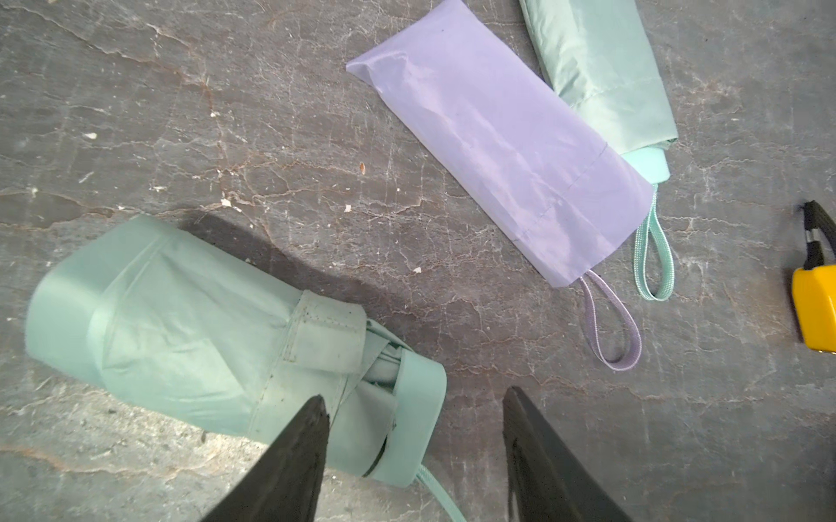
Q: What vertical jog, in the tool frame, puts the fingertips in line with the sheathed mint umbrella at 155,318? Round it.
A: It's 2 cm up.
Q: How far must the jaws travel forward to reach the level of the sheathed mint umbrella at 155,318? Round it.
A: 2 cm ahead.
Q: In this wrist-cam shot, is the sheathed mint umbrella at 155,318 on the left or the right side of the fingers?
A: Pretty sure it's left.
